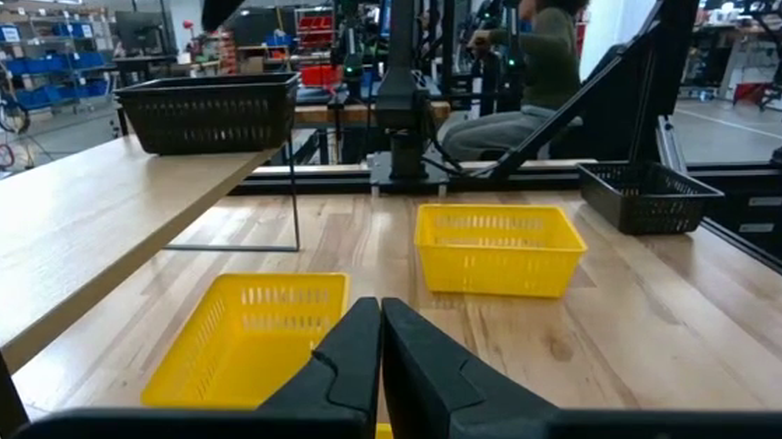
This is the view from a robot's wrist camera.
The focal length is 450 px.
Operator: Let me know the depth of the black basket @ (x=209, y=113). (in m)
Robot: The black basket @ (x=209, y=113) sits about 0.415 metres away.
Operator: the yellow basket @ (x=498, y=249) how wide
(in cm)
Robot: The yellow basket @ (x=498, y=249): about 15.1 centimetres.
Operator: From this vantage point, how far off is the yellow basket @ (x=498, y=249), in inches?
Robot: About 17.0 inches.
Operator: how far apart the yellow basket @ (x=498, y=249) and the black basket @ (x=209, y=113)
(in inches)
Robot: Estimated: 11.8 inches.
